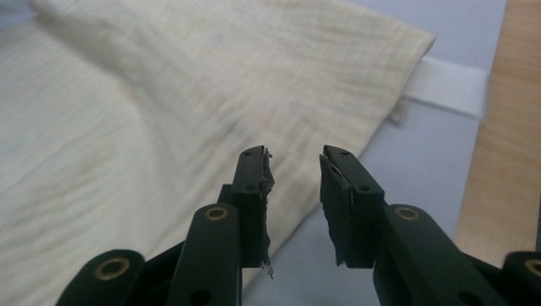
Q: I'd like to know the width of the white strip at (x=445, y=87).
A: 4 cm
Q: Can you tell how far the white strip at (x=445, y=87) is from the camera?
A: 16 cm
